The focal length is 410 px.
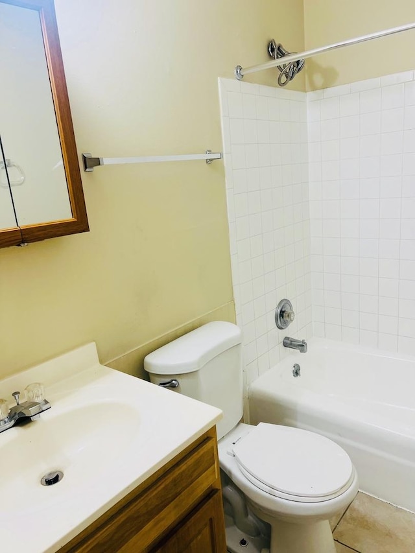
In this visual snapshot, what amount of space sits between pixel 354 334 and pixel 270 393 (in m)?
0.82

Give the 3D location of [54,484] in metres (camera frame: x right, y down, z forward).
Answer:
(-0.37, 0.51, 1.01)

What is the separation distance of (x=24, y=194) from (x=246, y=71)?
122cm

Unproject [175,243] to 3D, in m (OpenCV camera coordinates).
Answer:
(-0.13, -0.13, 1.66)

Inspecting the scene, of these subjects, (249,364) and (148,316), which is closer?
(148,316)

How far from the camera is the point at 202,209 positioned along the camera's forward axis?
1.77m

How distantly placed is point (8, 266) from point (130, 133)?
2.04ft

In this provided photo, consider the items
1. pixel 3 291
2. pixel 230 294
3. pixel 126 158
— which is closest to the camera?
pixel 3 291

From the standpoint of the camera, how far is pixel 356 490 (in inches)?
55.1

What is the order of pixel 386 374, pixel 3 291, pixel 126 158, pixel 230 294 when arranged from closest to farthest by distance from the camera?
pixel 3 291
pixel 126 158
pixel 230 294
pixel 386 374

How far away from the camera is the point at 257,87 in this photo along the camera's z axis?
6.66ft

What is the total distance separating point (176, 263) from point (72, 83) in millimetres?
732

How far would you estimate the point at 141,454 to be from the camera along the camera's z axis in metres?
0.96

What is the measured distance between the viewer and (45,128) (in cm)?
114

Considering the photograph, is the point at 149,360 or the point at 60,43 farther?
the point at 149,360

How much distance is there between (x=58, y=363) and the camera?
50.9 inches

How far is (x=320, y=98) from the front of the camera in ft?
7.86

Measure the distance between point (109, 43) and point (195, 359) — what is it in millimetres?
1088

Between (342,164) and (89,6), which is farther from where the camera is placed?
(342,164)

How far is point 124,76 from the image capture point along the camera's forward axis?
1.40 meters

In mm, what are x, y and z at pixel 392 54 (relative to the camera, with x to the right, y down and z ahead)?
(946, -1136, 2117)

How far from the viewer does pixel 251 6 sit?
1.94 m

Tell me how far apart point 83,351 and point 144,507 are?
1.87 feet
